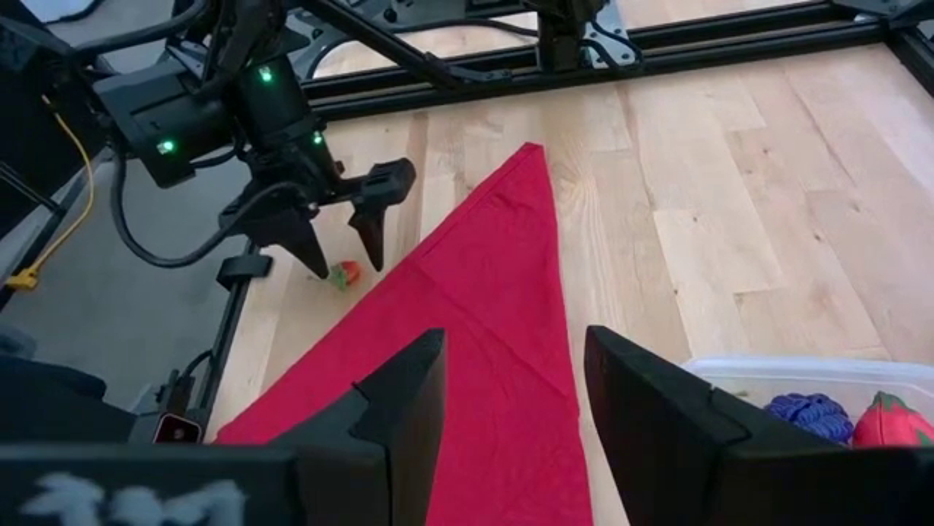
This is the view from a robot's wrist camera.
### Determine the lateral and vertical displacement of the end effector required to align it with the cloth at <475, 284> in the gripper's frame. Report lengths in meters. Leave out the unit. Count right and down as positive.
(-0.006, 0.117)

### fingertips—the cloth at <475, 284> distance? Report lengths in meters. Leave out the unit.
0.337

